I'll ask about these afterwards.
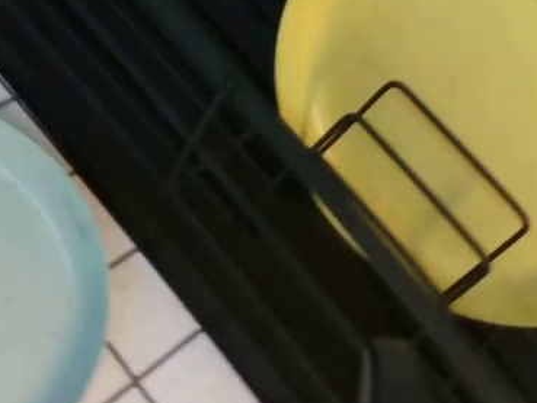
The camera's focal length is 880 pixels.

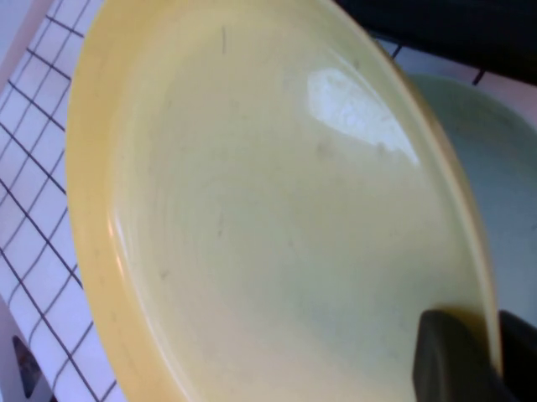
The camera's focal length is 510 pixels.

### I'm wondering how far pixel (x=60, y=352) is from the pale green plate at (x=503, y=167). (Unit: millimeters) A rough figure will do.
355 mm

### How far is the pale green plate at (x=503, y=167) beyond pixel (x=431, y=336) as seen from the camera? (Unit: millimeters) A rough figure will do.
132 mm

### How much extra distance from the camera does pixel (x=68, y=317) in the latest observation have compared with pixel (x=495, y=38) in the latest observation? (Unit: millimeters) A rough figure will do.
170 mm

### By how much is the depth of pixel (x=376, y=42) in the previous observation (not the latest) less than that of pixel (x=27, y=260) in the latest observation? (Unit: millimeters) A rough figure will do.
66 mm

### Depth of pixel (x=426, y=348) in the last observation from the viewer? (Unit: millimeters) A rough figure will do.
106 mm

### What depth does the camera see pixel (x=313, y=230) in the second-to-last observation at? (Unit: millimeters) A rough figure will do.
464 mm

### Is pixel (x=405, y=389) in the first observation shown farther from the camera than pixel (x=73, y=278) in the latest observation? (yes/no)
No

